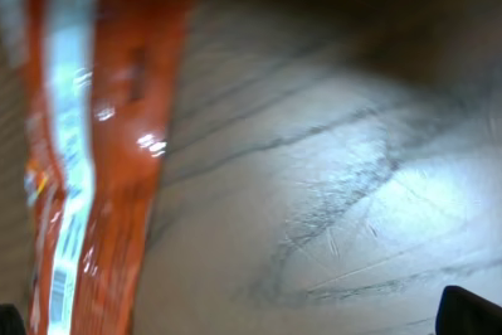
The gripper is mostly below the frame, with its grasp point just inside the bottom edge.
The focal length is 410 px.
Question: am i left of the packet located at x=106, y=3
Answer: No

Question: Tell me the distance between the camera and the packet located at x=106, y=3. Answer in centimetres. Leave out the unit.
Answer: 11.4

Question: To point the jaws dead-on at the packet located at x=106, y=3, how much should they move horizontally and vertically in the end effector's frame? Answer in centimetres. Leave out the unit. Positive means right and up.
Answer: (-3.3, 6.9)

